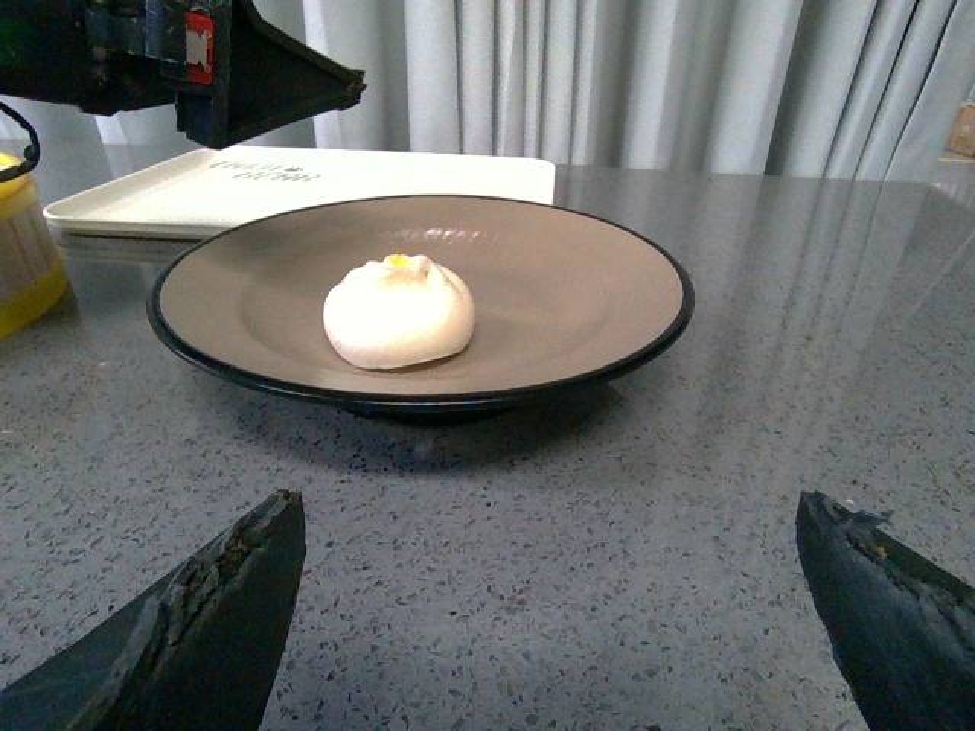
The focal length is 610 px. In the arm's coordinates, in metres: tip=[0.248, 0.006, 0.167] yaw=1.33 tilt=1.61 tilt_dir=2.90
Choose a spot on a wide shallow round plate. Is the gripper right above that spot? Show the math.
Wide shallow round plate: at (587, 280)
Spot straight below the gripper: below the image
Error right in the image ~ 0.039 m
Error up in the image ~ 0.200 m
Image right, in the arm's axes = (cos(yaw), sin(yaw)) = (cos(1.33), sin(1.33)) = (0.238, 0.971)
Image up, in the arm's axes = (-sin(yaw), cos(yaw)) = (-0.971, 0.238)
Move = error right * image right + error up * image up = 0.039 * (0.238, 0.971) + 0.200 * (-0.971, 0.238) = (-0.185, 0.085) m
Goal = tip + move = (0.248, 0.006) + (-0.185, 0.085) = (0.063, 0.091) m
Length of the move = sqrt((-0.185)**2 + 0.085**2) = 0.204 m
Lined up (within 0.02 m)? 0.204 >= 0.02, so no
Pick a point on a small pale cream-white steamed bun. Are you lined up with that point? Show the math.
Small pale cream-white steamed bun: at (399, 312)
Spot straight below the gripper: below the image
Error right in the image ~ -0.040 m
Error up in the image ~ 0.124 m
Image right, in the arm's axes = (cos(yaw), sin(yaw)) = (cos(1.33), sin(1.33)) = (0.238, 0.971)
Image up, in the arm's axes = (-sin(yaw), cos(yaw)) = (-0.971, 0.238)
Move = error right * image right + error up * image up = -0.040 * (0.238, 0.971) + 0.124 * (-0.971, 0.238) = (-0.130, -0.009) m
Goal = tip + move = (0.248, 0.006) + (-0.130, -0.009) = (0.118, -0.003) m
Length of the move = sqrt((-0.130)**2 + (-0.009)**2) = 0.130 m
Lined up (within 0.02 m)? 0.130 >= 0.02, so no
